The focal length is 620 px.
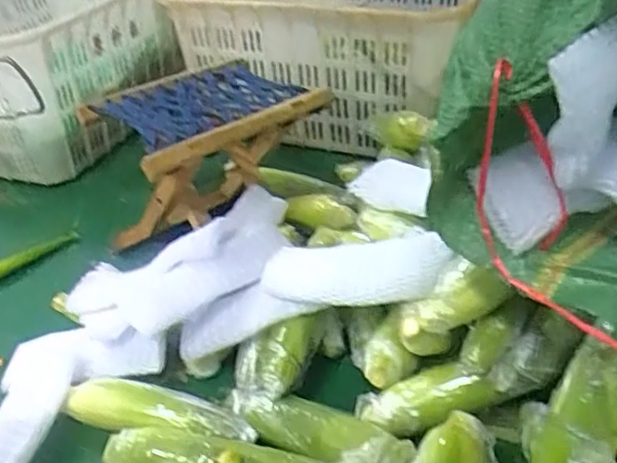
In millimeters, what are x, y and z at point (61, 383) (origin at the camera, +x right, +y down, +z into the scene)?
(-278, 172, 696)

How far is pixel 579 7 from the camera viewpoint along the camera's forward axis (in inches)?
14.90

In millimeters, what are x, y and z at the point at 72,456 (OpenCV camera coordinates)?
(-248, 236, 650)

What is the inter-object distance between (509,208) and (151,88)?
58.3 cm

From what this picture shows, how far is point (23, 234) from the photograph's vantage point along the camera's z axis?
102.4cm

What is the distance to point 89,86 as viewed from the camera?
3.564 ft

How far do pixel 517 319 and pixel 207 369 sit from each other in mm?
366

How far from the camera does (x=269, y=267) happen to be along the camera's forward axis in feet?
2.305

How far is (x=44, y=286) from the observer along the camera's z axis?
0.900m

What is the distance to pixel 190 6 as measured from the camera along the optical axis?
106.2 cm

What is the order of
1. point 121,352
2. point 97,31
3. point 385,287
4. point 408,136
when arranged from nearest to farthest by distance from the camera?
point 385,287 → point 121,352 → point 408,136 → point 97,31

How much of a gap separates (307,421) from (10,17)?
111.4 cm

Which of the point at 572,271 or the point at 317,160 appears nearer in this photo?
the point at 572,271

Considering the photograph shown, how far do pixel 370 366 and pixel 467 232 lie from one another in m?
0.236

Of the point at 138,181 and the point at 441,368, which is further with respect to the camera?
the point at 138,181

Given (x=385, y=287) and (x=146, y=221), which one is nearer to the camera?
(x=385, y=287)

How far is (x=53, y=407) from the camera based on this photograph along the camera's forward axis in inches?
26.70

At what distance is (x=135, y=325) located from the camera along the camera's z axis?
69.7cm

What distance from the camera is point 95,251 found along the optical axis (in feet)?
3.158

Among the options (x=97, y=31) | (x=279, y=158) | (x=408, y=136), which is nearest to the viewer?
(x=408, y=136)

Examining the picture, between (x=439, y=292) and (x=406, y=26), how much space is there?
507mm

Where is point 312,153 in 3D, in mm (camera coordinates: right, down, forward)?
(8, -153, 1209)

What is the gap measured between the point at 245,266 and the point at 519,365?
31.4 centimetres
